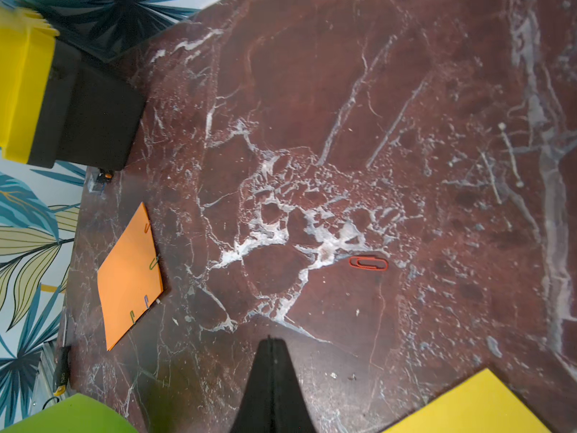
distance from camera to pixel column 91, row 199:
20.7 inches.
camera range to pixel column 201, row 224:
11.8 inches.
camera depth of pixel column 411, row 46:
7.3 inches.
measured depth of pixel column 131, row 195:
16.3 inches.
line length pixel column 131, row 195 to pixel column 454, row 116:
18.2 inches.
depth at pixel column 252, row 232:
9.9 inches.
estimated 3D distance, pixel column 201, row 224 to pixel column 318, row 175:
6.5 inches.
